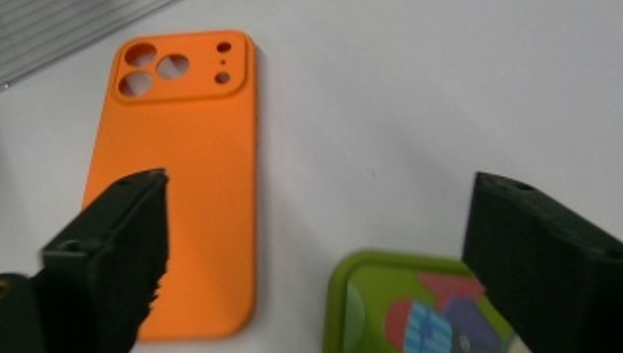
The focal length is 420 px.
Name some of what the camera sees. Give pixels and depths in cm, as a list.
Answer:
- orange phone case (179, 173): 18.2 cm

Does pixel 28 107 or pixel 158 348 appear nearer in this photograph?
pixel 158 348

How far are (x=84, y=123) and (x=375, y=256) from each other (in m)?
0.159

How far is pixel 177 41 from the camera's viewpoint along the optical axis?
0.214 metres

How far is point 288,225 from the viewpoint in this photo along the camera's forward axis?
182 mm

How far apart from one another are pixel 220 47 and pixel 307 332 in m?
0.144

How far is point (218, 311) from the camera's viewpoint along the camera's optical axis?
0.513 feet

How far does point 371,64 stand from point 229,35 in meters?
0.075

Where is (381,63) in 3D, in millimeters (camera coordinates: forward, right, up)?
(222, 36, 59)

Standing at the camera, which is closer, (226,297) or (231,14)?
(226,297)

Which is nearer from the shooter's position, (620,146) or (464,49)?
(620,146)

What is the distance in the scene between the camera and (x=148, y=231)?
8.3 cm

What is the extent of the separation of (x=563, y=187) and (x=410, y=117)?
0.233 feet

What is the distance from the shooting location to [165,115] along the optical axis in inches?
7.68

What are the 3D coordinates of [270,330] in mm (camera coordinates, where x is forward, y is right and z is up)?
(163, -16, -59)

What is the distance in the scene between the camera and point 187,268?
163 millimetres

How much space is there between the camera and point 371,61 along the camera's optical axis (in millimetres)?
223

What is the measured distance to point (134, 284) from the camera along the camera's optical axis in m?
0.076
